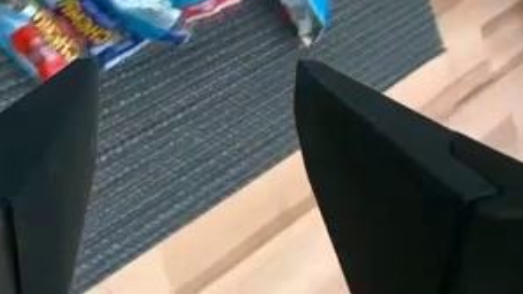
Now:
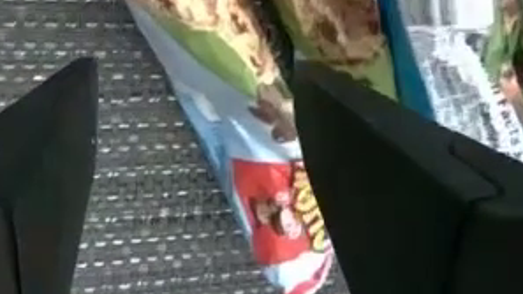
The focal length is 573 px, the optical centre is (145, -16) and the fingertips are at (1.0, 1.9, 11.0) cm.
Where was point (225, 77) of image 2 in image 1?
out of view
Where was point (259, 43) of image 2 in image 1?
out of view
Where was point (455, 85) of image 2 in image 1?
out of view
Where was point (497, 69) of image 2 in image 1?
out of view
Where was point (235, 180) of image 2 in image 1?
[15, 47]
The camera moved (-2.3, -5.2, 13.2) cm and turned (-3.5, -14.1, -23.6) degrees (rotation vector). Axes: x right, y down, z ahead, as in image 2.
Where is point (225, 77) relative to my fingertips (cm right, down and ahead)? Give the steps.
In image 1: out of view, so can't triangulate
Depth by eye ≈ 13.4 cm
Right of the camera = (x − centre x) × depth ÷ focal length = (225 − 145) × 13.4 ÷ 573 = 1.9 cm
Down from the camera = (y − centre y) × depth ÷ focal length = (77 − (-16)) × 13.4 ÷ 573 = 2.2 cm
From the fingertips = (right, down, depth) − fingertips = (1.9, 2.2, 13.4) − (1.0, 1.9, 11.0) = (0.9, 0.3, 2.4) cm
Would the fingertips close on that exact spot? no
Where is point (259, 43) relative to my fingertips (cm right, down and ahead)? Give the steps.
In image 1: out of view, so can't triangulate
Depth by eye ≈ 13.7 cm
Right of the camera = (x − centre x) × depth ÷ focal length = (259 − 145) × 13.7 ÷ 573 = 2.7 cm
Down from the camera = (y − centre y) × depth ÷ focal length = (43 − (-16)) × 13.7 ÷ 573 = 1.4 cm
From the fingertips = (right, down, depth) − fingertips = (2.7, 1.4, 13.7) − (1.0, 1.9, 11.0) = (1.7, -0.5, 2.7) cm
Would the fingertips close on that exact spot? no
